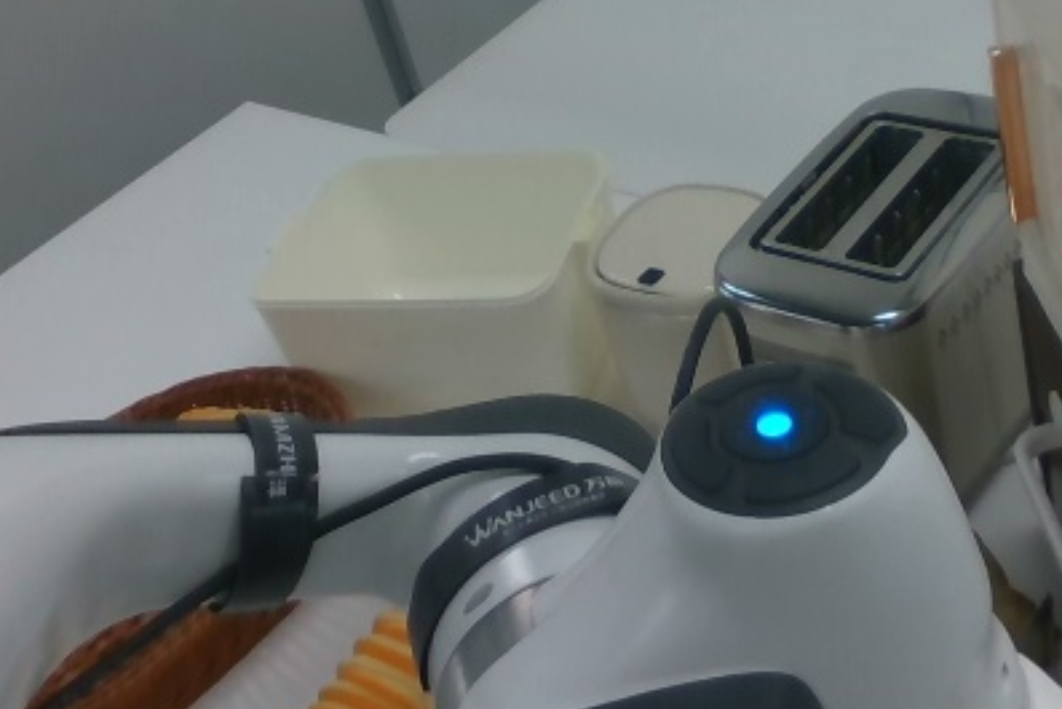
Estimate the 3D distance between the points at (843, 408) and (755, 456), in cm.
3.1
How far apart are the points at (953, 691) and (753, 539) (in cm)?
9.2
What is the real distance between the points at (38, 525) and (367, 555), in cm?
12.7
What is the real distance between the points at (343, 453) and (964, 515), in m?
0.20
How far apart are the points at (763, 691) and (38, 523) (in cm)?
20.7
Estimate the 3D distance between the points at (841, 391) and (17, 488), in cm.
23.5
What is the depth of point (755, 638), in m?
0.46
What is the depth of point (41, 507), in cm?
45.3
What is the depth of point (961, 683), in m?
0.48
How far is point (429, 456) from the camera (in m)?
0.55
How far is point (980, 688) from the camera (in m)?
0.50
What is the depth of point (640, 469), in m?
0.56
